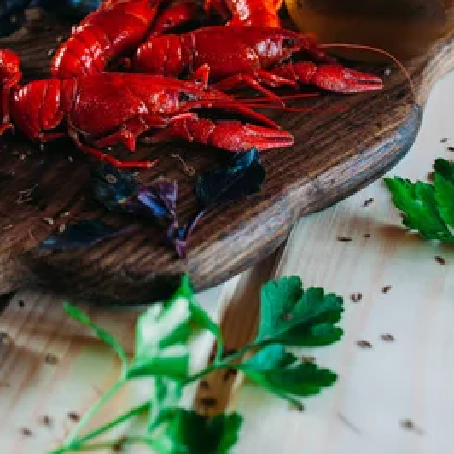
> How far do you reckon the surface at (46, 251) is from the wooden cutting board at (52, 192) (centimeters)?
The distance is about 3.6 cm.
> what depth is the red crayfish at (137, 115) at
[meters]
Estimated at 0.553 m.
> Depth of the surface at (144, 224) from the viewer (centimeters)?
Somewhere near 50.6 cm.
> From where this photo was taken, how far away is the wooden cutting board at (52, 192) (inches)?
Somewhere near 20.7 in.
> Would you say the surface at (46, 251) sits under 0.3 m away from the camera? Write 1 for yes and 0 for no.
0
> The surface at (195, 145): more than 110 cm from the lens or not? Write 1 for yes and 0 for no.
0
